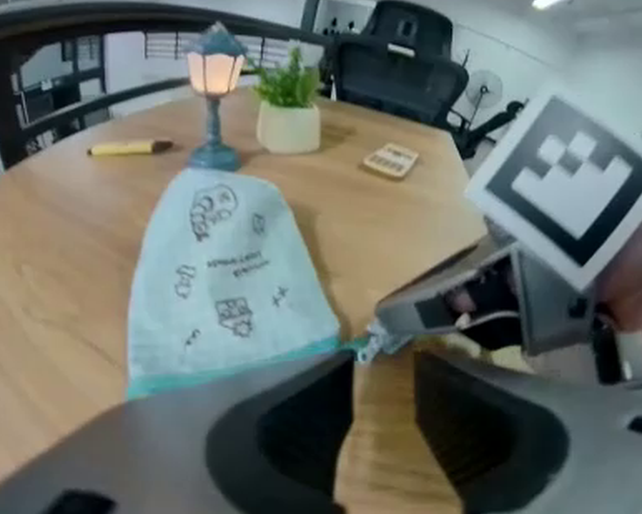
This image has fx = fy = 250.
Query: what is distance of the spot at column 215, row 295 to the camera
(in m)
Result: Somewhere near 0.181 meters.
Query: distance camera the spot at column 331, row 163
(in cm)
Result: Maybe 40.6 centimeters.
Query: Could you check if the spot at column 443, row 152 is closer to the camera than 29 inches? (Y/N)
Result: Y.
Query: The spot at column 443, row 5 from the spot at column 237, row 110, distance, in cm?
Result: Approximately 495.4 centimeters.
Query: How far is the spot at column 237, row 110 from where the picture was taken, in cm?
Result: Estimated at 56.8 centimeters.
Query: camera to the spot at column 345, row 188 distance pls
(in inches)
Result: Around 13.8 inches.
